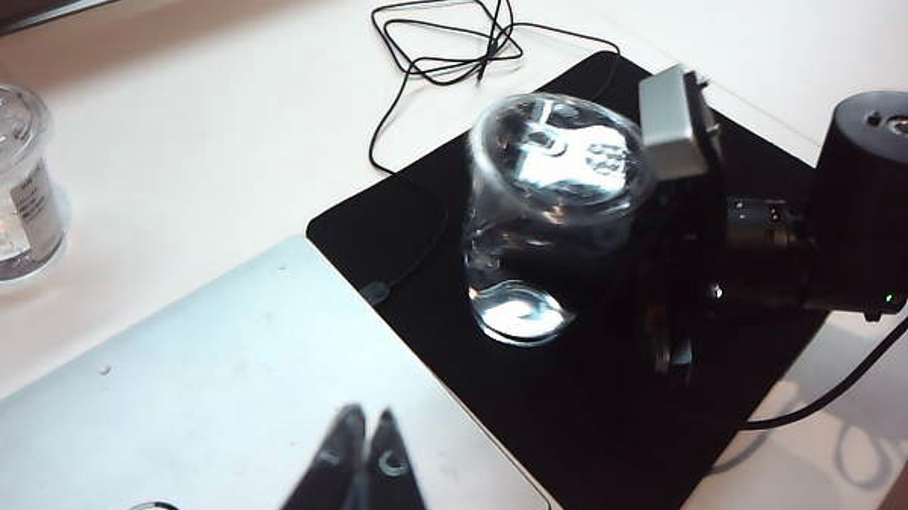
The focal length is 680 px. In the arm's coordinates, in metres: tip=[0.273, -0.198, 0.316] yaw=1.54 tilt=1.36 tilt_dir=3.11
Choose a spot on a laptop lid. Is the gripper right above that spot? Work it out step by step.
Laptop lid: pixel (167, 415)
Going straight down, the gripper lands: below the picture
Offset right in the picture ≈ -0.128 m
Offset up in the picture ≈ 0.139 m
Picture right, in the arm's axes = (cos(yaw), sin(yaw)) = (cos(1.54), sin(1.54)) = (0.031, 1.000)
Picture up, in the arm's axes = (-sin(yaw), cos(yaw)) = (-1.000, 0.031)
Move = offset right × picture right + offset up × picture up = -0.128 × (0.031, 1.000) + 0.139 × (-1.000, 0.031) = (-0.143, -0.124) m
New position = tip + move = (0.273, -0.198) + (-0.143, -0.124) = (0.130, -0.322) m
Distance to move = √((-0.143)² + (-0.124)²) = 0.189 m
Lined up (within 0.02 m)? 0.189 ≥ 0.02, so no
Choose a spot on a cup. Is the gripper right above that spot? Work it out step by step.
Cup: pixel (545, 233)
Going straight down, the gripper lands: below the picture
Offset right in the picture ≈ 0.066 m
Offset up in the picture ≈ 0.189 m
Picture right, in the arm's axes = (cos(yaw), sin(yaw)) = (cos(1.54), sin(1.54)) = (0.031, 1.000)
Picture up, in the arm's axes = (-sin(yaw), cos(yaw)) = (-1.000, 0.031)
Move = offset right × picture right + offset up × picture up = 0.066 × (0.031, 1.000) + 0.189 × (-1.000, 0.031) = (-0.187, 0.072) m
New position = tip + move = (0.273, -0.198) + (-0.187, 0.072) = (0.086, -0.126) m
Distance to move = √((-0.187)² + 0.072²) = 0.200 m
Lined up (within 0.02 m)? 0.200 ≥ 0.02, so no
